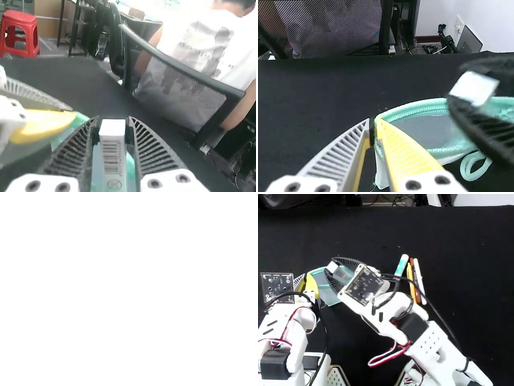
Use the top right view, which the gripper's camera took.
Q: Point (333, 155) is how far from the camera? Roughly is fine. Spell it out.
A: Ninety-eight millimetres.
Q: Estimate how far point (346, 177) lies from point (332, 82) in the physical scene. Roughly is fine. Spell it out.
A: Three hundred forty-four millimetres.
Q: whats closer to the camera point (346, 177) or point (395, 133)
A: Point (346, 177).
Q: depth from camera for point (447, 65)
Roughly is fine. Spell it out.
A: Four hundred eleven millimetres.
